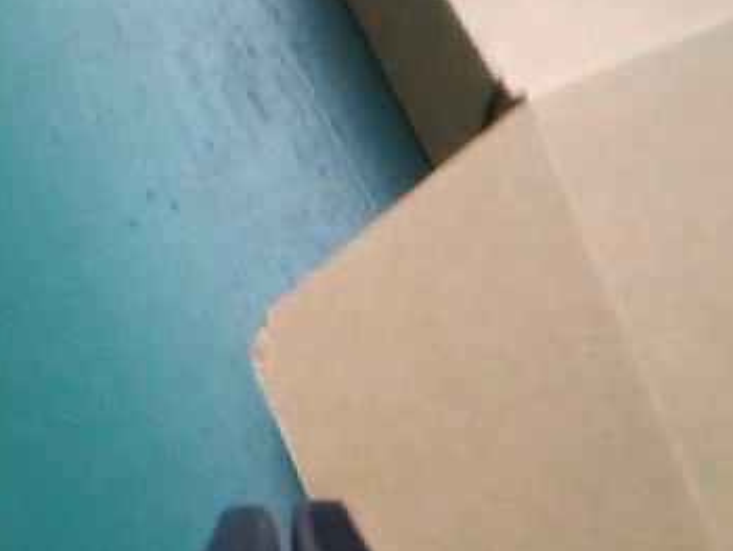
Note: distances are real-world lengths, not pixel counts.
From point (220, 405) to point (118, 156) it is 10.6cm.
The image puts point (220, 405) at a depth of 35.2cm.
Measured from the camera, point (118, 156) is 38.6cm away.
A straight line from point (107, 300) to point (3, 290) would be 3.9cm long.
